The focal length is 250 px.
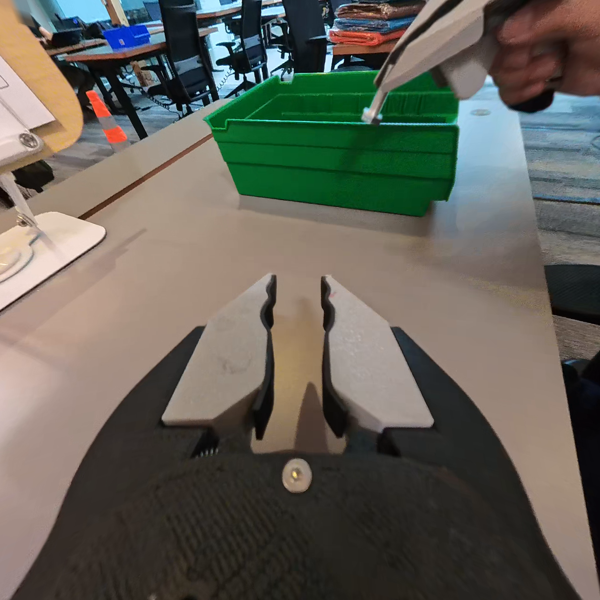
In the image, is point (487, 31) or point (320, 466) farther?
point (487, 31)

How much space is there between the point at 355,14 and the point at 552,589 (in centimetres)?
188.8

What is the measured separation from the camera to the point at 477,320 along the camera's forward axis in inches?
8.49

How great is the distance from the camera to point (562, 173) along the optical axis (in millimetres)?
1679

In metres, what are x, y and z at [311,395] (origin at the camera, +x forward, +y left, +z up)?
(0.189, -0.008, -0.072)

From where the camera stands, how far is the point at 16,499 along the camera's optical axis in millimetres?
164

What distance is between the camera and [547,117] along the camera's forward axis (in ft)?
7.364

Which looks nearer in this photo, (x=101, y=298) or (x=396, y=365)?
(x=396, y=365)

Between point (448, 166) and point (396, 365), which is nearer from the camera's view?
point (396, 365)

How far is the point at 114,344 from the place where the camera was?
23.4 centimetres

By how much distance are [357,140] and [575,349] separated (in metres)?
1.234

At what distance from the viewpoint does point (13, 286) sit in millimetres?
294

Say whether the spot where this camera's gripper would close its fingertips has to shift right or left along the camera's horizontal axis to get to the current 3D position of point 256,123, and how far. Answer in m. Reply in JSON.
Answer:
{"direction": "left", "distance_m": 0.048}

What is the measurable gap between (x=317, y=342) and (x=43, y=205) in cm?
53.6

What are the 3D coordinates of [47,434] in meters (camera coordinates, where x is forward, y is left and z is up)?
(0.189, 0.189, -0.101)

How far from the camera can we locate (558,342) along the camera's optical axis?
37.83 inches

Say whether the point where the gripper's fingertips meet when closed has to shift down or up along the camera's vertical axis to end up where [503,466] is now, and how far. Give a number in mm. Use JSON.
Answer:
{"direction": "down", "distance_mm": 51}

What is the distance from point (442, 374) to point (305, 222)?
0.925ft

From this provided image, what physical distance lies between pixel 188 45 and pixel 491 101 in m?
2.918

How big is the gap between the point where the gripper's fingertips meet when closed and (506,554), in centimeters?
12.9

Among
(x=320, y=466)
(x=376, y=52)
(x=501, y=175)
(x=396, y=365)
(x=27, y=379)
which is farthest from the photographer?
(x=376, y=52)

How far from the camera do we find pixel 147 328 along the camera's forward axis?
0.796ft

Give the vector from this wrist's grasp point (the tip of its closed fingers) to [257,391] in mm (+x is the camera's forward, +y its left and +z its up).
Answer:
(-82, 11, -40)

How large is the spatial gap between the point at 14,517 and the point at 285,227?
0.327m

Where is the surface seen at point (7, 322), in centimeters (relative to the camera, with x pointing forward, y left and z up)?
(26.4, 30.6, -2.4)

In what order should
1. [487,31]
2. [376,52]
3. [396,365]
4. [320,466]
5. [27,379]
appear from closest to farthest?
[320,466]
[396,365]
[487,31]
[27,379]
[376,52]

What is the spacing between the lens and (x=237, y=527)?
0.141ft
